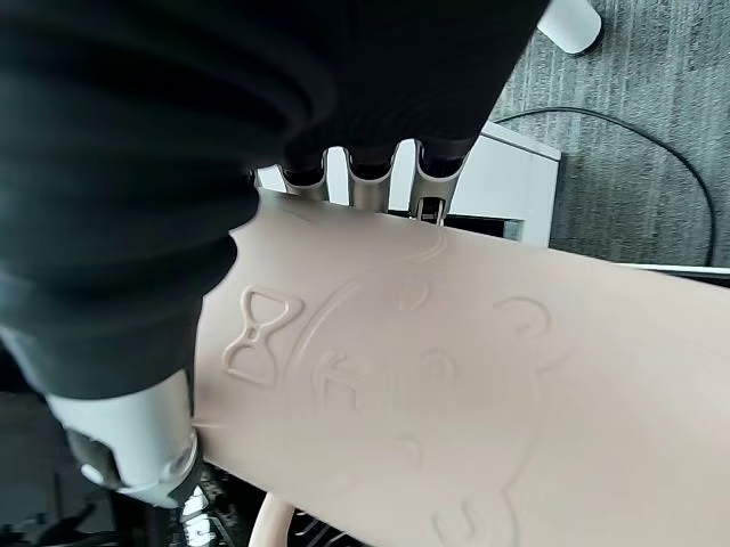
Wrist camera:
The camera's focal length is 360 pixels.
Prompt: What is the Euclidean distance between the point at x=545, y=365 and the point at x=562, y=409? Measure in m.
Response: 0.011 meters

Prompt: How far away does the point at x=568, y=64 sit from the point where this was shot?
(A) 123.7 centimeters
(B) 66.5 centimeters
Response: (B) 66.5 centimeters

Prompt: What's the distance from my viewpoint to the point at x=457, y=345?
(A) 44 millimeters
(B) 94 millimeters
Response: (B) 94 millimeters

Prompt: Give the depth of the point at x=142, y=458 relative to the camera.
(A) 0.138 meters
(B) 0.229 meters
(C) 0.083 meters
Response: (C) 0.083 meters

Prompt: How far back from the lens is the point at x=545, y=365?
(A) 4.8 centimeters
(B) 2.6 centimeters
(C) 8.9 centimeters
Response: (C) 8.9 centimeters

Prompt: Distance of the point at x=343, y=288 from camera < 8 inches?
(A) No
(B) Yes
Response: (B) Yes

